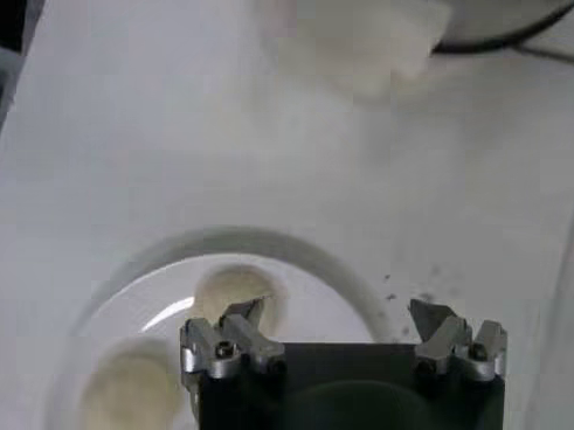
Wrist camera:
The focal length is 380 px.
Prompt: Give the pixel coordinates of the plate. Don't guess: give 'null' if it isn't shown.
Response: <124, 389>

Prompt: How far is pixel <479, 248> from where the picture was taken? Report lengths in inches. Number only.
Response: 16.0

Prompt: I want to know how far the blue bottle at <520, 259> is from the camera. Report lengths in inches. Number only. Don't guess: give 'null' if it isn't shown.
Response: null

